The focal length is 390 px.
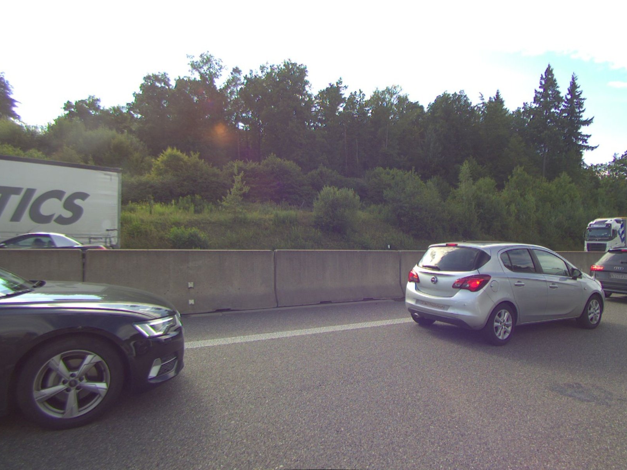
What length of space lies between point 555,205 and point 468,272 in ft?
190

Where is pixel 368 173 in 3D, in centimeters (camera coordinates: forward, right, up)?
(5222, 755, 800)

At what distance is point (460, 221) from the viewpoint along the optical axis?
139 ft

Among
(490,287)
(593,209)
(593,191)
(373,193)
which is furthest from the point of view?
(593,191)

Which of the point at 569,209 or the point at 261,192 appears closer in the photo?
the point at 261,192

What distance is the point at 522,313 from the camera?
585 cm

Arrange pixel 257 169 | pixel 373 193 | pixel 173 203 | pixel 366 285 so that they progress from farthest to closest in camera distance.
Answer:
pixel 373 193, pixel 257 169, pixel 173 203, pixel 366 285

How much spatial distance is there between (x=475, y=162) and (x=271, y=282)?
7245 cm

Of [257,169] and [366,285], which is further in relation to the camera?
[257,169]

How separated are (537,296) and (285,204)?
35407 millimetres

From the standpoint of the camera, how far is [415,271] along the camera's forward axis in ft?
20.6

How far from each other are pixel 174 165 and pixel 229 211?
9979 mm

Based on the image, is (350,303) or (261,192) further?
(261,192)

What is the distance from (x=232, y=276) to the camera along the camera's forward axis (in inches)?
311

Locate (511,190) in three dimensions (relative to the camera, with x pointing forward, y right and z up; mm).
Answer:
(51351, 26670, 5839)

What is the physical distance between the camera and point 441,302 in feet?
18.9

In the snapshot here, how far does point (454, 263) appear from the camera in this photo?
595cm

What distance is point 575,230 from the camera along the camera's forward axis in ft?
173

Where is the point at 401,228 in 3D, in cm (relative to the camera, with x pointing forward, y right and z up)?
(4004, 924, 66)

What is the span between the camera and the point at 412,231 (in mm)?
39855

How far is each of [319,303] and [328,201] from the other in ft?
86.5

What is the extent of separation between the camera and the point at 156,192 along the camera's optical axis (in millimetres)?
17015

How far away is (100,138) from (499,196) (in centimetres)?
5489
